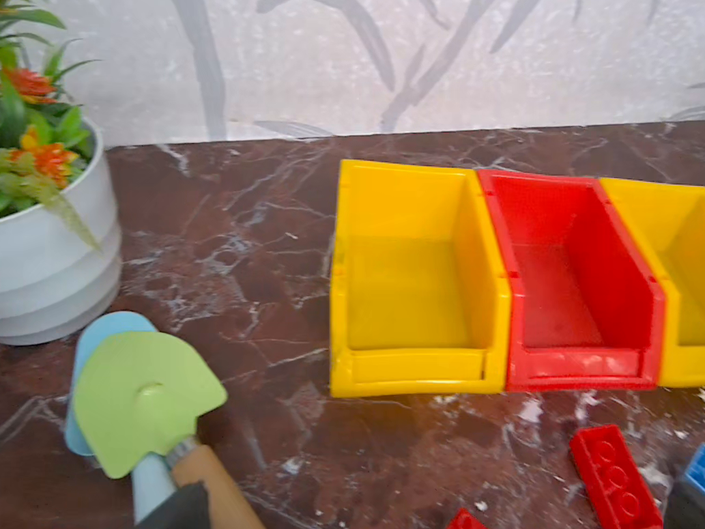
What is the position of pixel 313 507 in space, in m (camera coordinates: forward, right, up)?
(0.294, -0.021, -0.138)

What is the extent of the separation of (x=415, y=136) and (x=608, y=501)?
1.405ft

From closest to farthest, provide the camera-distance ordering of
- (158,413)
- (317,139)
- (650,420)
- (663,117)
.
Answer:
(158,413)
(650,420)
(317,139)
(663,117)

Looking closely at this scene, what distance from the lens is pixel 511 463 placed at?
1.011 ft

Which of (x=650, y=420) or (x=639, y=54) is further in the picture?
(x=639, y=54)

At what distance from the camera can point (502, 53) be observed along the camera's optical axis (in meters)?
0.562

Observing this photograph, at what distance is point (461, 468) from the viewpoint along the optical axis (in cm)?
30.7

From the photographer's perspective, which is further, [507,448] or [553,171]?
[553,171]

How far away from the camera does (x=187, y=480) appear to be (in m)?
0.279

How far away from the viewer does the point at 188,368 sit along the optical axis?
334mm

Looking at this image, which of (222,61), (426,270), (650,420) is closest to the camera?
(650,420)

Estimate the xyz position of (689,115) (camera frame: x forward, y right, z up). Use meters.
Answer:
(0.683, 0.569, 0.236)

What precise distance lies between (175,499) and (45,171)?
261 mm

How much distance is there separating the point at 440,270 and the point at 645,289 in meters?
0.173

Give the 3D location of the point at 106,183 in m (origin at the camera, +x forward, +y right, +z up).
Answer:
(0.340, -0.159, 0.051)

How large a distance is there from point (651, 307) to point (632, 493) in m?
0.122

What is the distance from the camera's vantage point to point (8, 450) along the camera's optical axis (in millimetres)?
321

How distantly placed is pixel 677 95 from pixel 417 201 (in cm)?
55.0

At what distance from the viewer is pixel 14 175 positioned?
0.933ft

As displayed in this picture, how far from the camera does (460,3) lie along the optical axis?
517mm

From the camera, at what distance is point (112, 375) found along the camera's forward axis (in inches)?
12.93

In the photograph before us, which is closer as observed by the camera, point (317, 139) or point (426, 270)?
point (426, 270)
